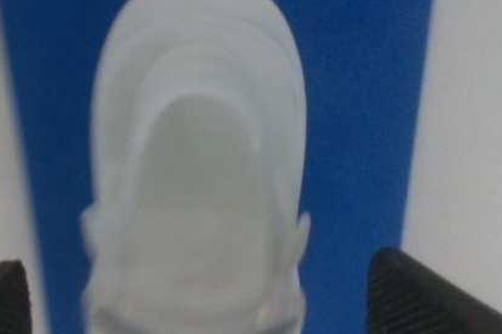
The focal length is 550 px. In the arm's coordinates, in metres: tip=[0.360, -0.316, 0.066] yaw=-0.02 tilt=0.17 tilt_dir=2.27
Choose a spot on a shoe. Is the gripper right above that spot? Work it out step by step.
Shoe: pixel (196, 160)
Spot straight below the gripper: (219, 213)
Error right in the picture ≈ -0.006 m
Error up in the picture ≈ 0.017 m
Picture right, in the arm's axes = (cos(yaw), sin(yaw)) = (cos(-0.02), sin(-0.02)) = (1.000, -0.020)
Picture up, in the arm's axes = (-sin(yaw), cos(yaw)) = (0.020, 1.000)
Move = error right · picture right + error up · picture up = -0.006 · (1.000, -0.020) + 0.017 · (0.020, 1.000) = (-0.006, 0.017) m
Goal = tip + move = (0.360, -0.316) + (-0.006, 0.017) = (0.354, -0.299) m
Length of the move = √((-0.006)² + 0.017²) = 0.018 m
Lined up (within 0.02 m)? 0.018 < 0.02, so yes
